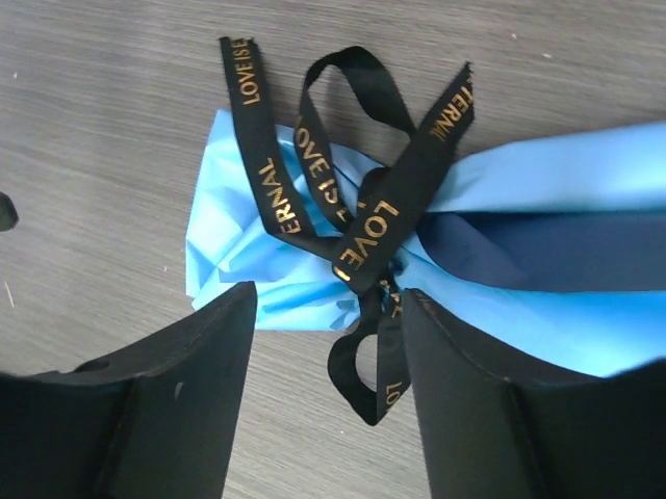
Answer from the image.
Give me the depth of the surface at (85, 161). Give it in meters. About 0.320 m.
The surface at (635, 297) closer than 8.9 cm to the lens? No.
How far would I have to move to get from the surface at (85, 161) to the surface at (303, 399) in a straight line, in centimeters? My estimate is 25.0 cm.
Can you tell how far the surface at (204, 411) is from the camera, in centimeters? That's 9.3 cm.
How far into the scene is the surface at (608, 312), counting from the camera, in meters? About 0.155 m from the camera.
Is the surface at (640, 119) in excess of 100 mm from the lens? Yes.
